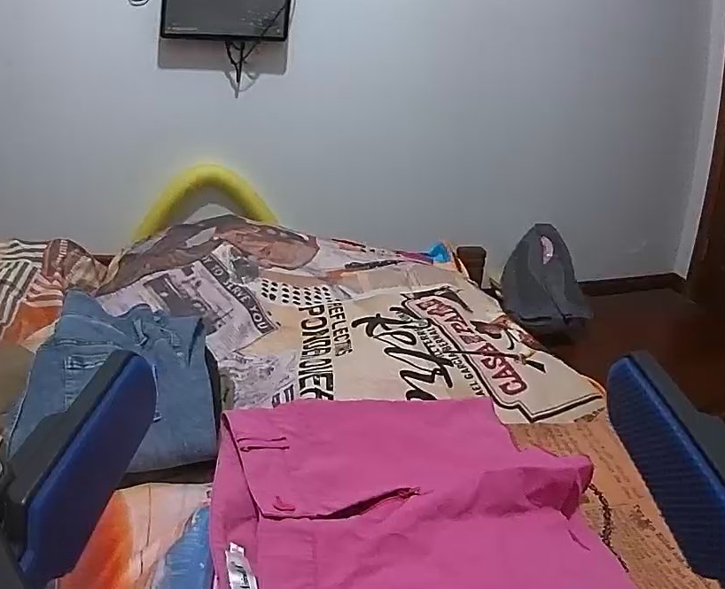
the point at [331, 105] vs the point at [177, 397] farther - The point at [331, 105].
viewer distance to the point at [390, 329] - 0.78 m.
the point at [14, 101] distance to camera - 1.44 m.
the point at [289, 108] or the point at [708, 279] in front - The point at [289, 108].
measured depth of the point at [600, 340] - 1.92 m.
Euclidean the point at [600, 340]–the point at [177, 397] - 1.75 m.
